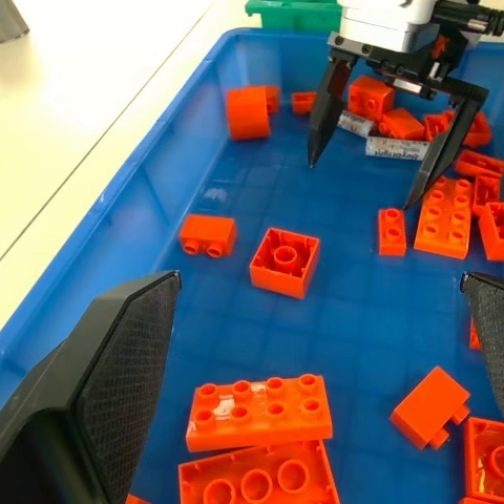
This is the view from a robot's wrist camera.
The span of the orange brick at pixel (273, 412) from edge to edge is 28 mm.
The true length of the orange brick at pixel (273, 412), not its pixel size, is 58 mm.
